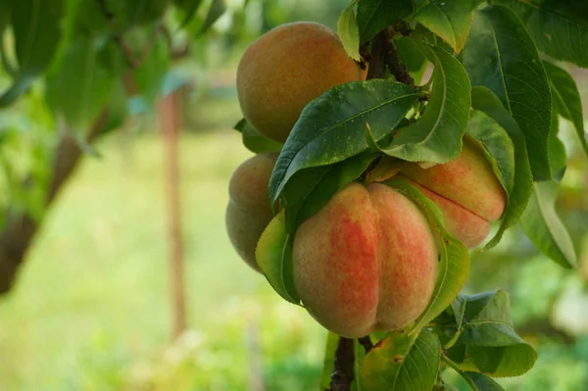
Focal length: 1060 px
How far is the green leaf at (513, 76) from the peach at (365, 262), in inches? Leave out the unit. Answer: 4.7
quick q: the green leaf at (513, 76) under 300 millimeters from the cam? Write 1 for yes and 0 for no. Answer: 0
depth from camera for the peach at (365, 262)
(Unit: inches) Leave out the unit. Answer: 18.1
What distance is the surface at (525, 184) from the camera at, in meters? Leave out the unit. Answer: 0.490
